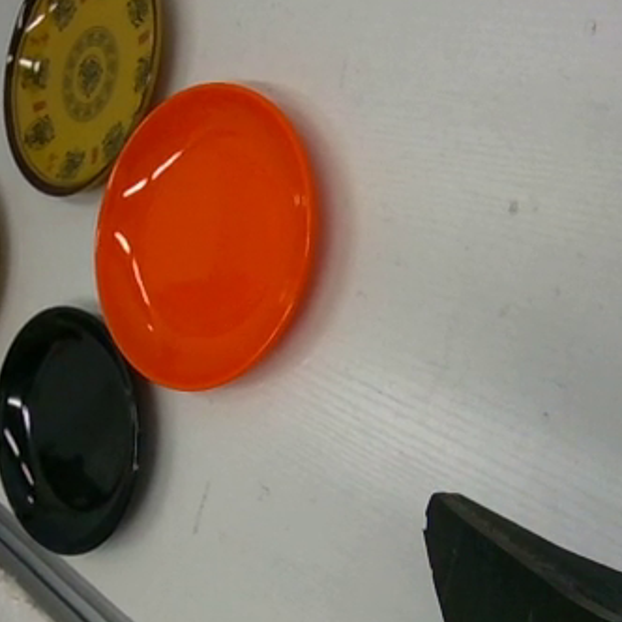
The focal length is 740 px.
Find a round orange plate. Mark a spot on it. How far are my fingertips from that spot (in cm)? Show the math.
Where the fingertips would meet: at (201, 512), depth ≈ 14.9 cm
Round orange plate: at (205, 250), depth ≈ 37.2 cm
Forward = object depth - fingertip depth = 37.2 - 14.9 = 22.3 cm
Right of the fingertips ≈ -0.1 cm
Down from the fingertips ≈ -9.7 cm
Distance = √(forward² + right² + down²) = √(22.3² + (-0.1)² + (-9.7)²) = 24.3 cm
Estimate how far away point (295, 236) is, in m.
0.330
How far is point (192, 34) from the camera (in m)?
0.383
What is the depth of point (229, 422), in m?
0.368
